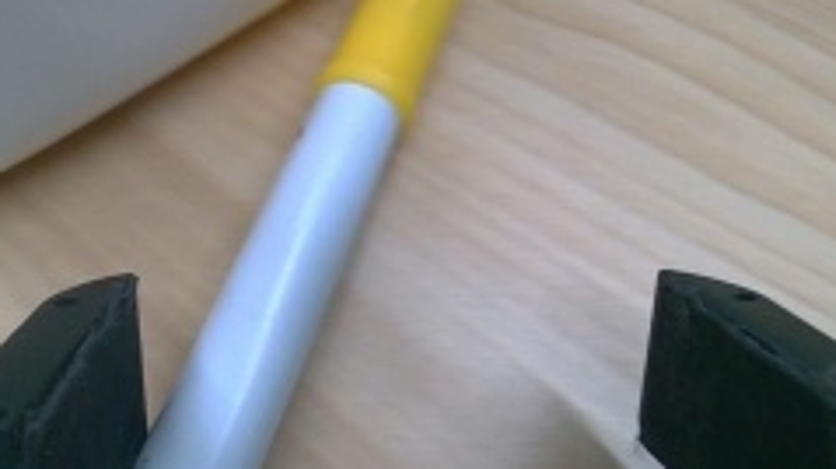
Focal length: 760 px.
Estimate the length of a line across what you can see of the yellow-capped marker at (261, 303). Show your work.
Real span ≈ 1.4 cm
Edge pixels: (226, 289), (316, 326)
Span in the image = √((316 − 226)² + (326 − 289)²) = 97 px
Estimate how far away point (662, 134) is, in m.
0.138
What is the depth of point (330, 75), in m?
0.125
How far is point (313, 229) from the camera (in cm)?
11.0
